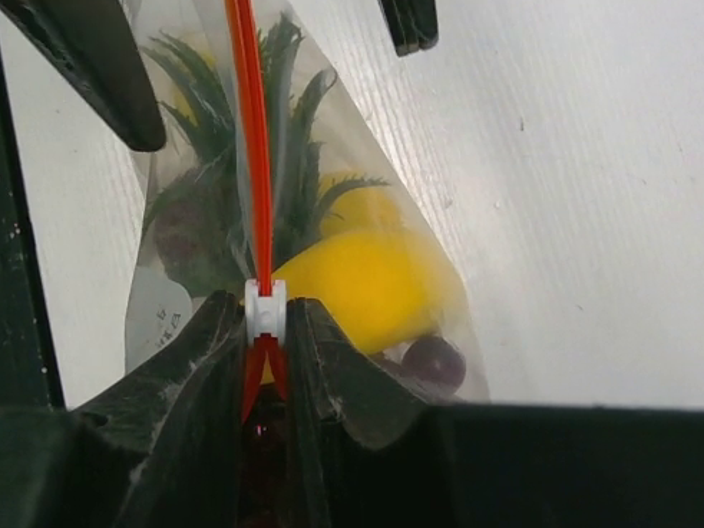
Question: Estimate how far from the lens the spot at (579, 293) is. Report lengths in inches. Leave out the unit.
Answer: 14.3

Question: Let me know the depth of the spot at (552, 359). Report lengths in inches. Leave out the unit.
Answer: 14.3

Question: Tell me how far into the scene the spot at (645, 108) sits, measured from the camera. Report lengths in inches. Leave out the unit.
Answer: 14.6

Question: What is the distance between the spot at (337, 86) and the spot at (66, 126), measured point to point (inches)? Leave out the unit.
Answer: 6.8

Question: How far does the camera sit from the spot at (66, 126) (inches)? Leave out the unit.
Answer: 14.5

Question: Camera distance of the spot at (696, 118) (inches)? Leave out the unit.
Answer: 14.6

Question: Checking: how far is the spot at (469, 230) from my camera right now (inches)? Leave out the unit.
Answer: 14.4

